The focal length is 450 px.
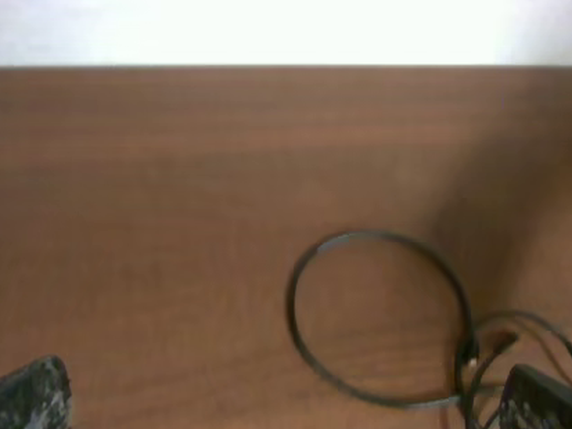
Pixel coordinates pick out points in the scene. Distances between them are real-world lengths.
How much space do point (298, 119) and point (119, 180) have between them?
0.224 meters

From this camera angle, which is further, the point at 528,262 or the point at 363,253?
the point at 528,262

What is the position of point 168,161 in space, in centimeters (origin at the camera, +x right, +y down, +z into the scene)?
(-12.7, -5.7, 49.0)

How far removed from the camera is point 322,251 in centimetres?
45.6

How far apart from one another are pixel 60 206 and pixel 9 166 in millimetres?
73

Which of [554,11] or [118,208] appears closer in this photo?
[118,208]

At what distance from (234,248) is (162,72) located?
0.265 metres

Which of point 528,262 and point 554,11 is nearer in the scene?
point 528,262

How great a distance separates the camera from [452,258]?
0.478m

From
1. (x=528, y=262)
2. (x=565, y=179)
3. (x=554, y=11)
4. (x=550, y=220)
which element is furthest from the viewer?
(x=554, y=11)

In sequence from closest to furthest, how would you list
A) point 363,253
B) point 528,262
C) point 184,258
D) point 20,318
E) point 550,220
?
point 20,318 → point 184,258 → point 363,253 → point 528,262 → point 550,220

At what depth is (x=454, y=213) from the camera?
51.4 centimetres

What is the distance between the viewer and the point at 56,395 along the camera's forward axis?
0.089m

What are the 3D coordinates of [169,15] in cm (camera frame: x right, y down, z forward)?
(-13.3, -22.8, 52.4)

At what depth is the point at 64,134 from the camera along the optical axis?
48.7 cm

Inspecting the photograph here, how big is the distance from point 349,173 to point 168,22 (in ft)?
0.900

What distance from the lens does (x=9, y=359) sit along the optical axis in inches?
13.83

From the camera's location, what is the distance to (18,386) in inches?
3.04

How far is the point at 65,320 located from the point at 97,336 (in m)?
0.031

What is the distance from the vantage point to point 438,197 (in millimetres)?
525

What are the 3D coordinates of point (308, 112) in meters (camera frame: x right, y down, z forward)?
(0.028, -0.128, 0.569)

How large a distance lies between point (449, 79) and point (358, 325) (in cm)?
42.6

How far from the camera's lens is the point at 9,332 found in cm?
36.3
